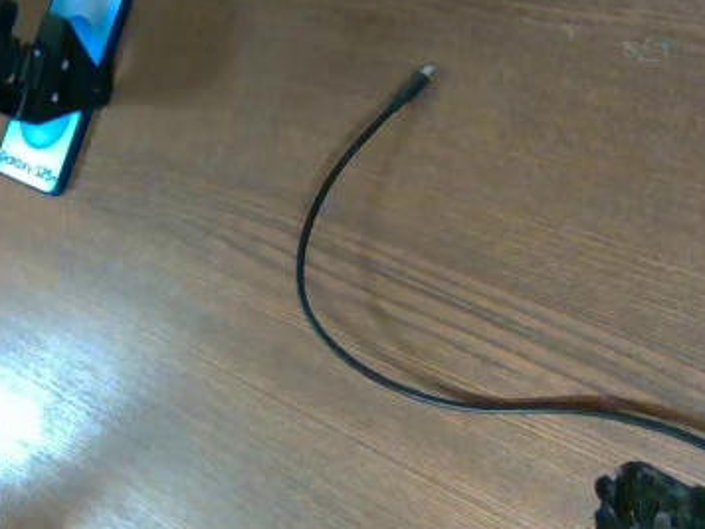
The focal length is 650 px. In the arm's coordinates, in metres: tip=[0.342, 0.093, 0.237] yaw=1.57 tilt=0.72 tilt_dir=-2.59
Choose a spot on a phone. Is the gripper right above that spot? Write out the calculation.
Phone: at (38, 153)
Going straight down, the gripper lands at: (517, 400)
Error right in the image ≈ -0.331 m
Error up in the image ≈ 0.170 m
Image right, in the arm's axes = (cos(yaw), sin(yaw)) = (cos(1.57), sin(1.57)) = (0.001, 1.000)
Image up, in the arm's axes = (-sin(yaw), cos(yaw)) = (-1.000, 0.001)
Move = error right · image right + error up · image up = -0.331 · (0.001, 1.000) + 0.170 · (-1.000, 0.001) = (-0.170, -0.331) m
Target = tip + move = (0.342, 0.093) + (-0.170, -0.331) = (0.172, -0.238) m
Length of the move = √((-0.170)² + (-0.331)²) = 0.372 m
Lined up (within 0.02 m)? 0.372 ≥ 0.02, so no
